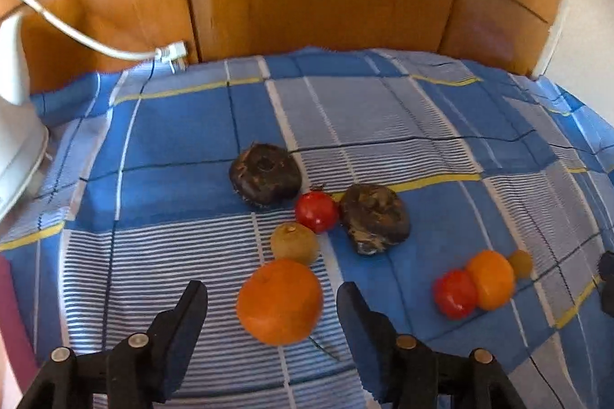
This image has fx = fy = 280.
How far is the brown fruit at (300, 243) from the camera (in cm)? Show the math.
True size ≈ 2.7 cm
Opposite edges: (270, 237), (319, 247)
Size in pixels = √((319 − 270)² + (247 − 237)²) = 50 px
Distance = focal length × true size / size in pixels = 280 × 2.7 / 50 = 15.1 cm
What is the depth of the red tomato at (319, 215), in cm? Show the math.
True size ≈ 2.7 cm
Opposite edges: (300, 195), (332, 228)
Size in pixels = √((332 − 300)² + (228 − 195)²) = 46 px
Distance = focal length × true size / size in pixels = 280 × 2.7 / 46 = 16.4 cm
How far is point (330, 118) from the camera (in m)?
0.232
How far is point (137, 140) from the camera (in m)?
0.212
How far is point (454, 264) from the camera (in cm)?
15.8
